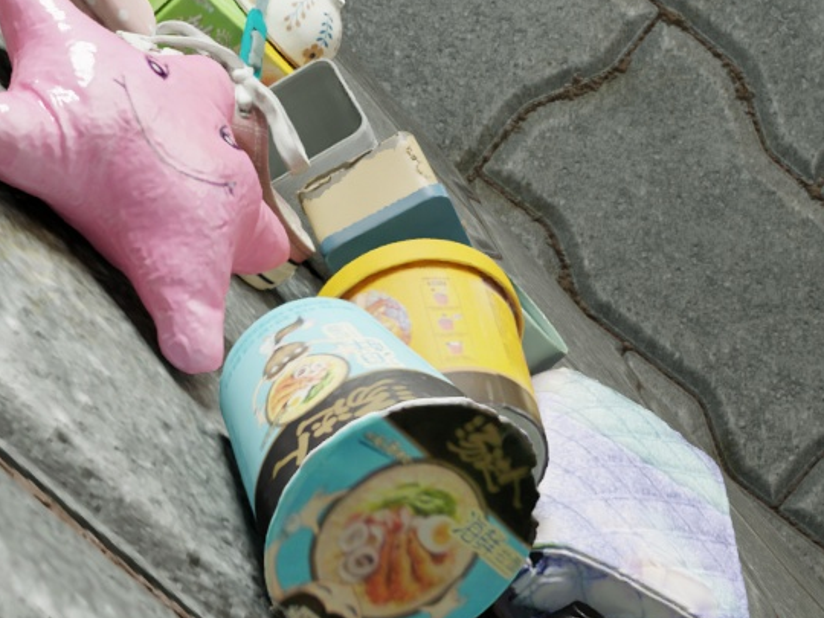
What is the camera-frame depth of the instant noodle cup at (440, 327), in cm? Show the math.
Edges: (328, 278), (546, 466)
Actual size across the view ≈ 14.8 cm
Apparent size = √((546 - 328)² + (466 - 278)²) = 288 px
Focal length ≈ 1400 px
Distance from the camera = focal length × actual size / apparent size = 1400 × 14.8 / 288 = 71.9 cm
